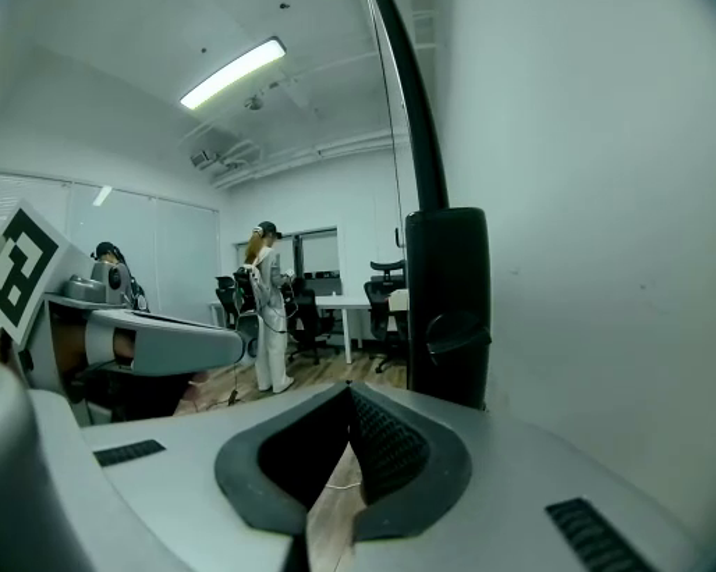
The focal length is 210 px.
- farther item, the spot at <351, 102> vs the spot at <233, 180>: the spot at <233, 180>
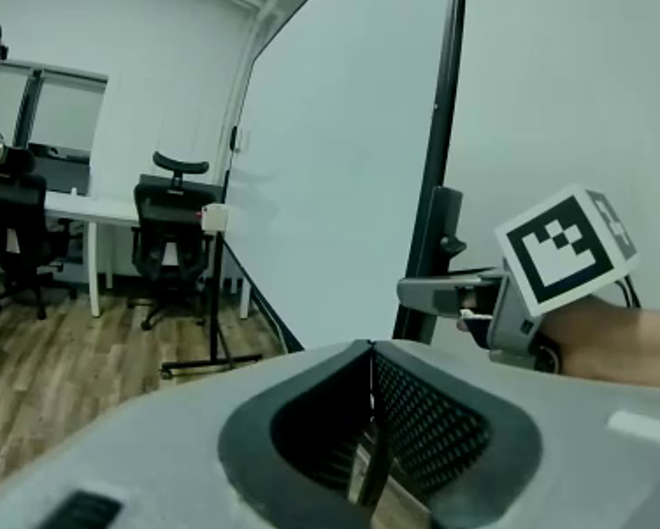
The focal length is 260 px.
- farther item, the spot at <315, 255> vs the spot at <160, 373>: the spot at <160, 373>
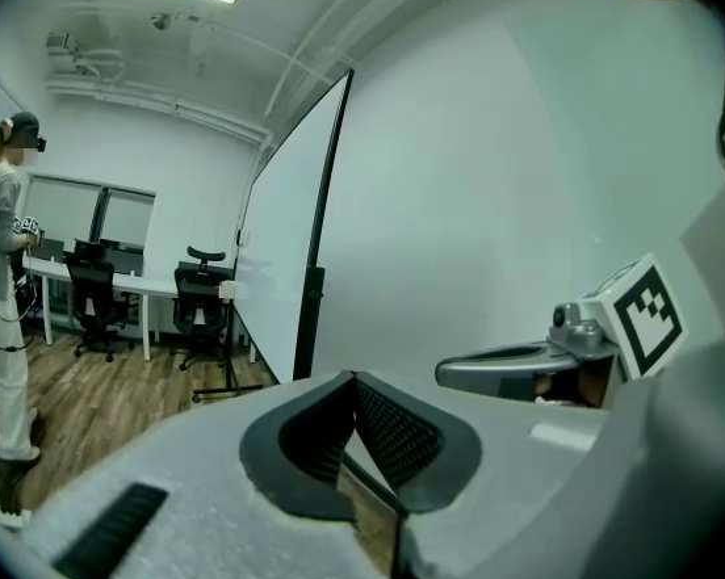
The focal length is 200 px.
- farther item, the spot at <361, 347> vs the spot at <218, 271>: the spot at <218, 271>
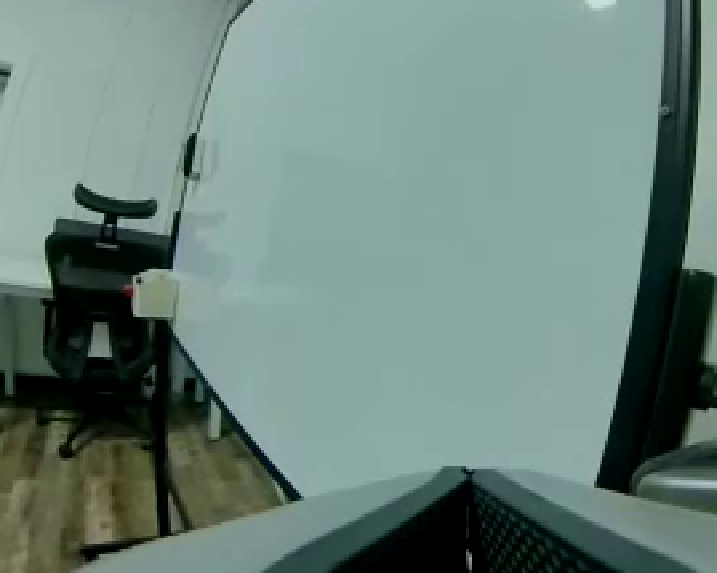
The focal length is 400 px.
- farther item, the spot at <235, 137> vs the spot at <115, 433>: the spot at <115, 433>
